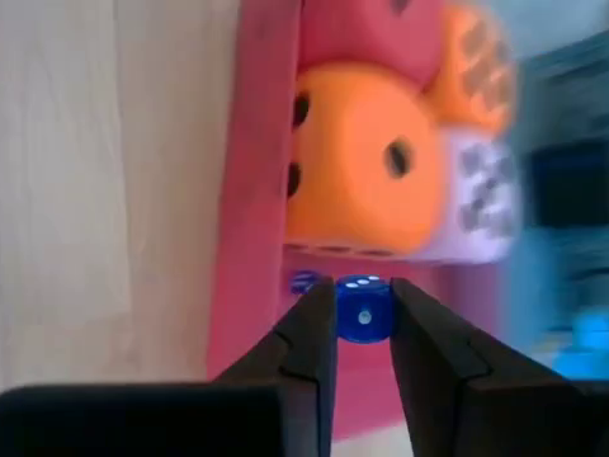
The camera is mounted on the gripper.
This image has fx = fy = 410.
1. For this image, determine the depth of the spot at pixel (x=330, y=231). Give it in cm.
18.4
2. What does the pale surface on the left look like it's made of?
Light wood or a wood-look laminate
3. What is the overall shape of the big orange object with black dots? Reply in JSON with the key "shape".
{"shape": "rounded cube"}
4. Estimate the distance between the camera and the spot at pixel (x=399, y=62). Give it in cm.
20.4
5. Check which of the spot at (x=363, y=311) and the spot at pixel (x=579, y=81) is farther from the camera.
spot at pixel (x=579, y=81)
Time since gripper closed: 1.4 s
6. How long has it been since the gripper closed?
1.4 seconds
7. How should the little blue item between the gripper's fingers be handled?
Grip it gently but firmly, since something that small could easily slip out.
